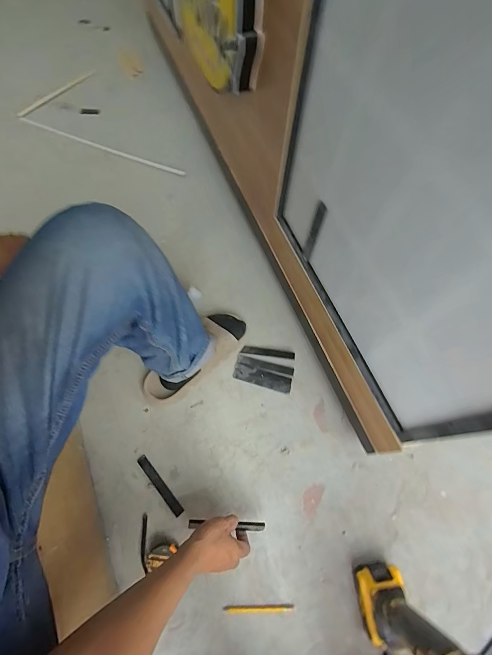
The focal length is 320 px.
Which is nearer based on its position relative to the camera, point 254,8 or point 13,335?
point 13,335

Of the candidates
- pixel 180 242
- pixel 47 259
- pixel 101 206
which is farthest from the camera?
pixel 180 242

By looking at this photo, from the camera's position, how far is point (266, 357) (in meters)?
0.803

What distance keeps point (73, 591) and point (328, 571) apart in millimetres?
461

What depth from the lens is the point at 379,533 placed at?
25.80 inches

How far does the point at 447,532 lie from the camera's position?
0.665m

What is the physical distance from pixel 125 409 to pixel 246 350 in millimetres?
321

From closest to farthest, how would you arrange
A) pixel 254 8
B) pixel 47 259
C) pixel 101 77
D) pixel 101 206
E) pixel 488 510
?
pixel 47 259, pixel 101 206, pixel 254 8, pixel 488 510, pixel 101 77

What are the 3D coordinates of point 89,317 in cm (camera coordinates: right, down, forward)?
(-16.6, -1.0, 33.6)

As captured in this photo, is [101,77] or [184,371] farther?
[101,77]

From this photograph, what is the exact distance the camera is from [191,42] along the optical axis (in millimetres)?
894

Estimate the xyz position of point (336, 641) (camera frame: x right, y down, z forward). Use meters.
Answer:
(0.167, 0.583, 0.586)

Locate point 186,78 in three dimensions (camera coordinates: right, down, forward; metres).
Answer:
(-0.188, -0.794, 1.008)

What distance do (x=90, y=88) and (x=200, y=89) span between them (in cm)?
58.2

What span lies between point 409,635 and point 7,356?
65.3 cm

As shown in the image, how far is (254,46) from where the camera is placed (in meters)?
0.540

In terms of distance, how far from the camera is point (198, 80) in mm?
947

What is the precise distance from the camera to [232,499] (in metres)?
0.681

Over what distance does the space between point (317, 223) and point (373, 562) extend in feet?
2.200

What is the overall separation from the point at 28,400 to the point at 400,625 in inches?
24.27

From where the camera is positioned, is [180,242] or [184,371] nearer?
[184,371]

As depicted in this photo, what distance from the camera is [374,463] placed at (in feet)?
2.325

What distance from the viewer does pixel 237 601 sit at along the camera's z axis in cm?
60.5
